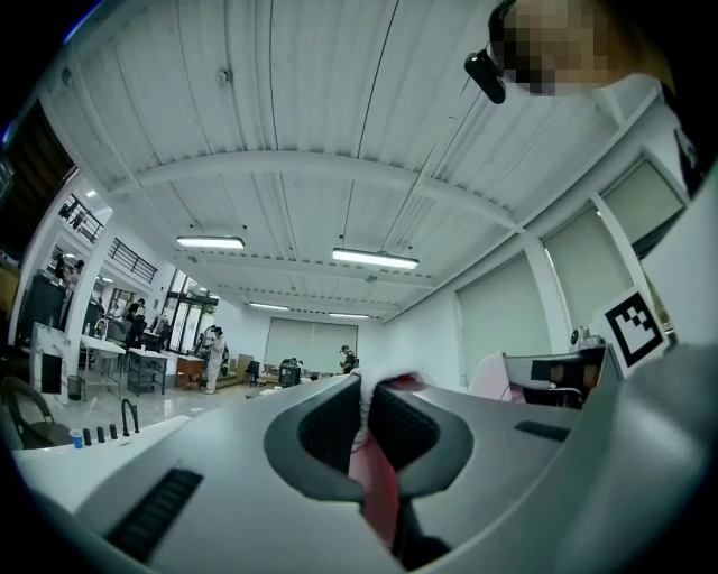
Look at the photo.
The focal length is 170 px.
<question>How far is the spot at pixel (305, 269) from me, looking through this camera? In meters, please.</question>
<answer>2.97 m</answer>
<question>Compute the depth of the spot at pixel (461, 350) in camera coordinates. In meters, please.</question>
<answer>2.76 m</answer>
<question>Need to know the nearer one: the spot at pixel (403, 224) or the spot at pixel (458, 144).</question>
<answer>The spot at pixel (458, 144)</answer>
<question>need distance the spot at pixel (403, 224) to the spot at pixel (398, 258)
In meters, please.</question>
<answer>0.45 m</answer>
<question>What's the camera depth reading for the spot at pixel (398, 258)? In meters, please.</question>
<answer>2.26 m</answer>
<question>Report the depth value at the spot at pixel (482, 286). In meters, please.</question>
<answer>2.57 m</answer>
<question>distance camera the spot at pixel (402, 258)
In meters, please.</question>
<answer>2.27 m</answer>
